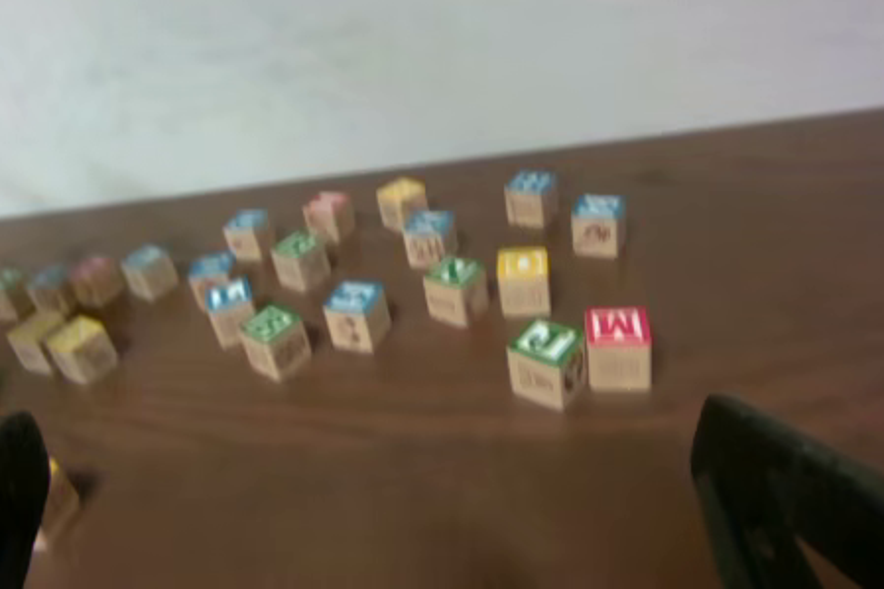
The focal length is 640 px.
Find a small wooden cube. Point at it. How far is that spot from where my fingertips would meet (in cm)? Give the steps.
Where the fingertips would meet: at (354, 466), depth ≈ 9.5 cm
Small wooden cube: at (619, 329), depth ≈ 32.3 cm
Forward = object depth - fingertip depth = 32.3 - 9.5 = 22.8 cm
Right of the fingertips ≈ 13.3 cm
Down from the fingertips ≈ 1.5 cm
Straight-line distance = sqrt(forward^2 + right^2 + down^2) = sqrt(22.8^2 + 13.3^2 + 1.5^2) = 26.4 cm
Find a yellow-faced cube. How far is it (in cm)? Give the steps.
Pixel: (522, 262)
Edges: (522, 250), (525, 316)
Span in the image = sqrt((525 - 522)^2 + (316 - 250)^2) = 66 px
True span ≈ 4.1 cm
Depth = focal length * true span / span in the image = 640 * 4.1 / 66 = 39.8 cm
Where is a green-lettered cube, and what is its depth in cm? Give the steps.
Pixel: (548, 349)
Edges: (546, 322), (546, 404)
Span in the image = 404 - 322 = 82 px
True span ≈ 4.2 cm
Depth = focal length * true span / span in the image = 640 * 4.2 / 82 = 32.8 cm
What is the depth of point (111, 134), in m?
0.683
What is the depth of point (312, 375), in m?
0.394
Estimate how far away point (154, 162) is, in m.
0.690
